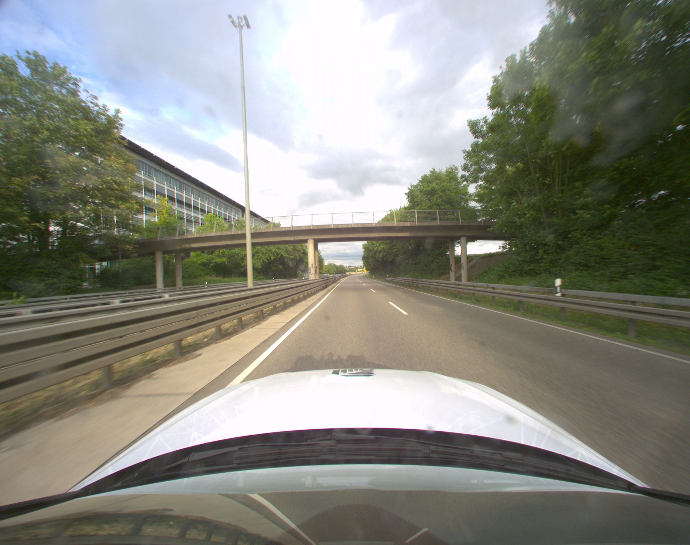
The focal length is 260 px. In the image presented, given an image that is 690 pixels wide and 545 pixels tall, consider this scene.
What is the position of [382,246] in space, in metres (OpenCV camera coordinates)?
(6.82, -5.22, 54.43)

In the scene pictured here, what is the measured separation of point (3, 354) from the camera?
2.34 m

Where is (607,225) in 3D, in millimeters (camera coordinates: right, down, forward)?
(11521, -2001, 11533)

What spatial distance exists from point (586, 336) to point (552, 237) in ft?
32.2

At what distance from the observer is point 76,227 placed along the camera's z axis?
1713cm

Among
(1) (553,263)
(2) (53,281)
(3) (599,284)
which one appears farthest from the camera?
(2) (53,281)

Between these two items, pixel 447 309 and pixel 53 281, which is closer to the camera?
pixel 447 309

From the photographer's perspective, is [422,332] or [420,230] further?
[420,230]

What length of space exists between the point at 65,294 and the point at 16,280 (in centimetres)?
240

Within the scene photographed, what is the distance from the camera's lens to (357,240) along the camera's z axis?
26440 mm

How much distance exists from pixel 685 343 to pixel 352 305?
9559 millimetres

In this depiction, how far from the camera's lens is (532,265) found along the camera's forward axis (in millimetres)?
15500

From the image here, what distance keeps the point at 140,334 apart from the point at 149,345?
25 centimetres

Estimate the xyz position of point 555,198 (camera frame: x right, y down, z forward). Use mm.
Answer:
(11043, -3857, 13833)

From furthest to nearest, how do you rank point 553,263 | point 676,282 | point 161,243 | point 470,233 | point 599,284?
point 161,243
point 470,233
point 553,263
point 599,284
point 676,282

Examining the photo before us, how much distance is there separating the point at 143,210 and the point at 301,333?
23.2 metres

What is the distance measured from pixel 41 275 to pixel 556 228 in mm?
30171

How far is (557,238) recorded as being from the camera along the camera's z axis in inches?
541

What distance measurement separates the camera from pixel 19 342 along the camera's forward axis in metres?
2.49

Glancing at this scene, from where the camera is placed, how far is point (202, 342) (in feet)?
19.2

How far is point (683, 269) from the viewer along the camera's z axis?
850 centimetres

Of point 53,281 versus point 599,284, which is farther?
point 53,281

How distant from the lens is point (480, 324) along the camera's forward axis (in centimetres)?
737
